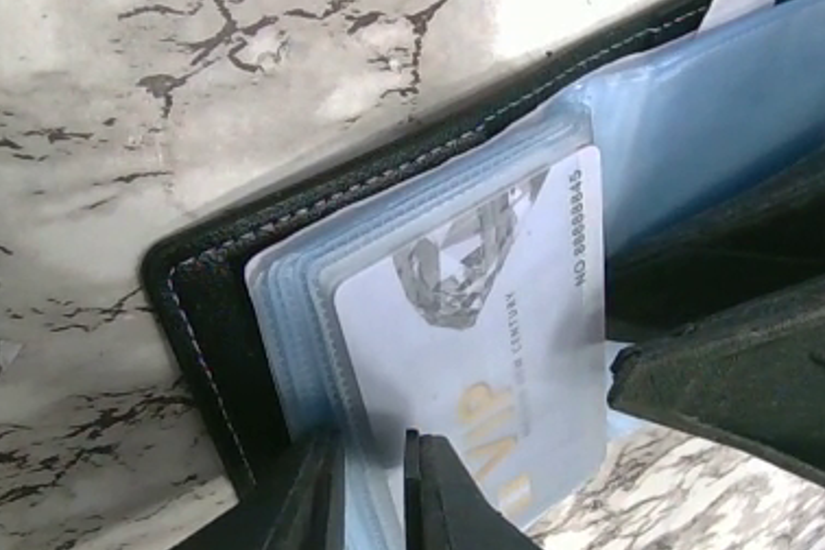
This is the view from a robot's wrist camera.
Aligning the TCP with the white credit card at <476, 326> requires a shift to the right.
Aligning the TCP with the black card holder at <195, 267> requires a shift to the left.
